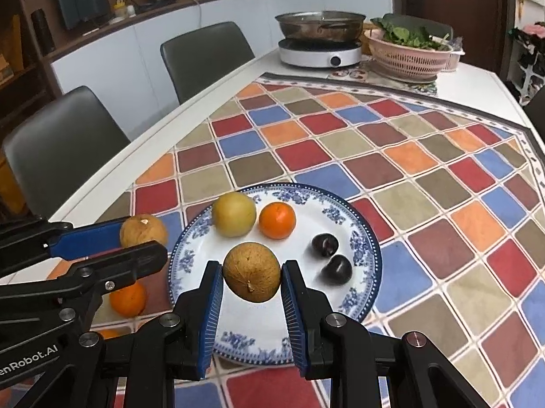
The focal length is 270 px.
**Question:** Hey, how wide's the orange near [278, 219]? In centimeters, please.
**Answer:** 3.9 centimeters

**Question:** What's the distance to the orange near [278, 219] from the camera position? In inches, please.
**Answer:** 11.1 inches

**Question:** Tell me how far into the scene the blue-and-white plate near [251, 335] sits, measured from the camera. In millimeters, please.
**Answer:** 217 millimeters

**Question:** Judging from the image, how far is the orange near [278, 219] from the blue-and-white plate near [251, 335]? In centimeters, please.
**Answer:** 12.0 centimeters

